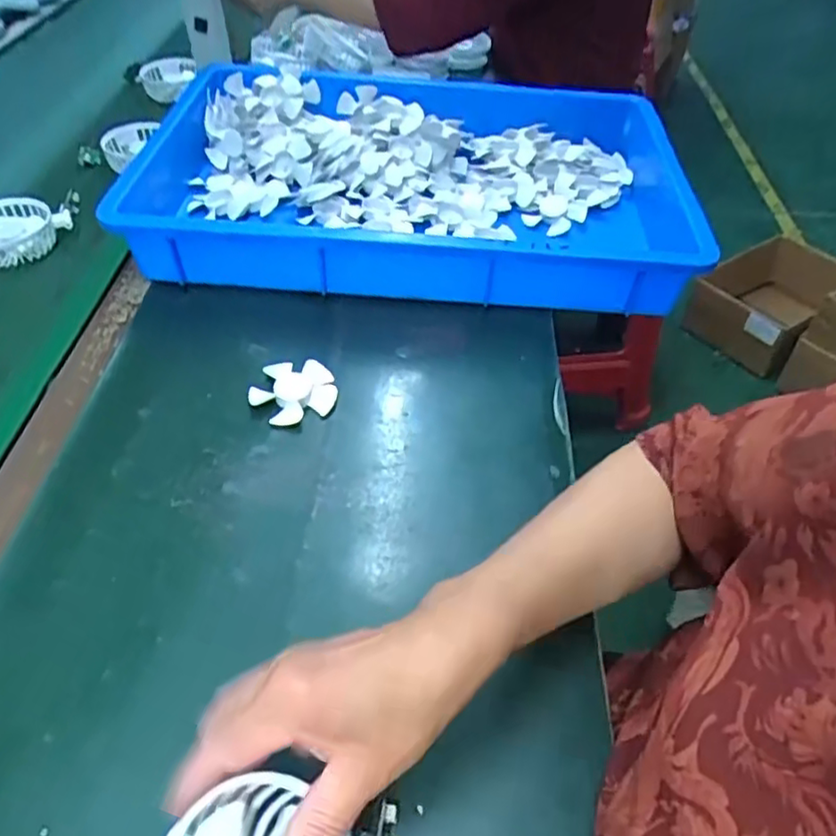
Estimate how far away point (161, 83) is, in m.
0.941
